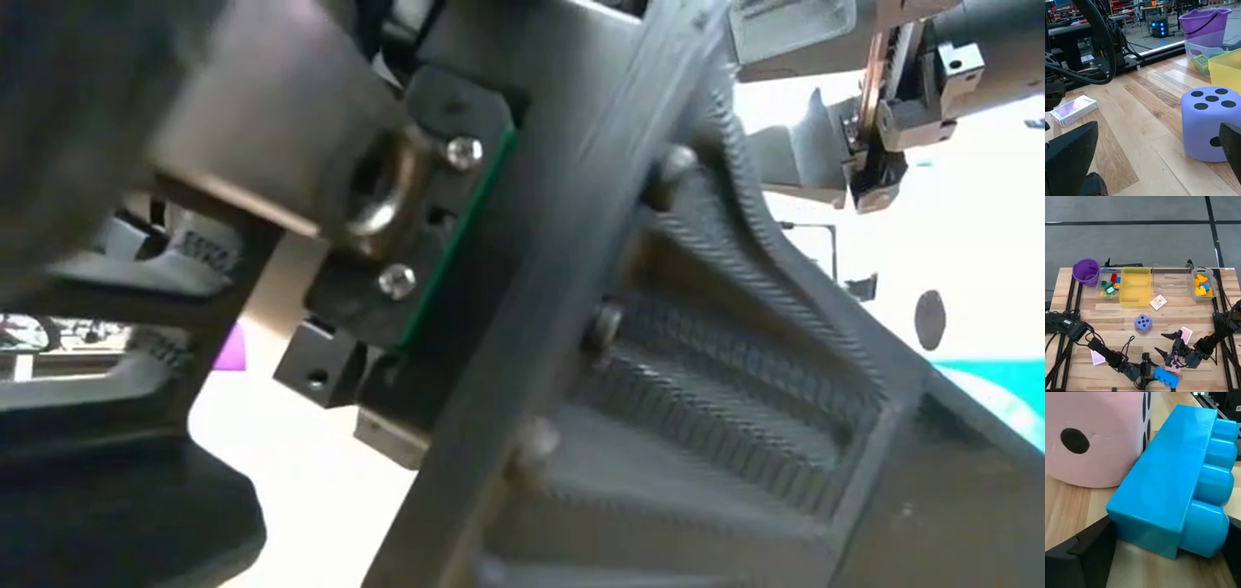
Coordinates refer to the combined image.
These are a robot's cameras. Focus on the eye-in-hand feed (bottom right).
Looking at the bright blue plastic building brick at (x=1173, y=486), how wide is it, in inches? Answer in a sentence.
From the image, the width of the bright blue plastic building brick at (x=1173, y=486) is estimated at 2.3 inches.
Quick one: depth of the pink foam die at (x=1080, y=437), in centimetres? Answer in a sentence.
Along the camera's viewing axis, the pink foam die at (x=1080, y=437) is 9.9 centimetres out.
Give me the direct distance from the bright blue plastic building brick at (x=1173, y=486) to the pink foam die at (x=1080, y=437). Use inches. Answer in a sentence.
The vector from the bright blue plastic building brick at (x=1173, y=486) to the pink foam die at (x=1080, y=437) has a length of 2.3 inches.
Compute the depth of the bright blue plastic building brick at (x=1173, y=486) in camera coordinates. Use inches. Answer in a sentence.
The depth of the bright blue plastic building brick at (x=1173, y=486) is 3.6 inches.
